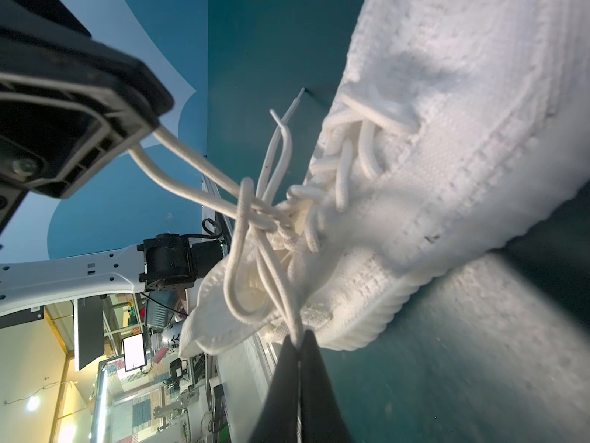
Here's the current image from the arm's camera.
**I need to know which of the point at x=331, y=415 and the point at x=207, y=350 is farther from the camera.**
the point at x=207, y=350

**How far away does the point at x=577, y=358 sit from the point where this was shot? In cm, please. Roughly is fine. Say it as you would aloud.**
eight centimetres

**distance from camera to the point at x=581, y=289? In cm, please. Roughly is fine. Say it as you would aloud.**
eight centimetres

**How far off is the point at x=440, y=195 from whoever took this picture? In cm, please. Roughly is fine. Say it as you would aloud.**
eight centimetres

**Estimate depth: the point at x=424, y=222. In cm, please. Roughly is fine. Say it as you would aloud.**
nine centimetres

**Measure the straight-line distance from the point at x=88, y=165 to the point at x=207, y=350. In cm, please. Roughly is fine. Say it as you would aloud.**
nine centimetres

